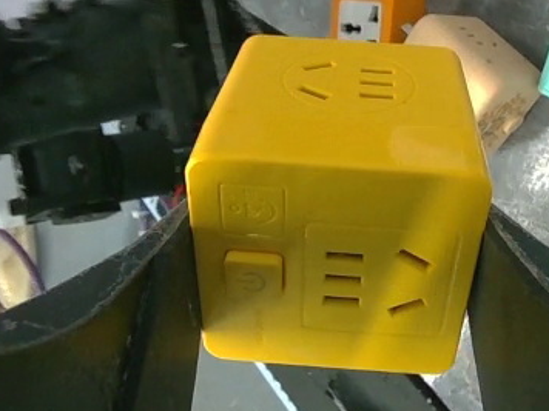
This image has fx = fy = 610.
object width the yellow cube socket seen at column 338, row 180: 6cm
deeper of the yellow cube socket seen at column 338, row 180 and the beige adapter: the beige adapter
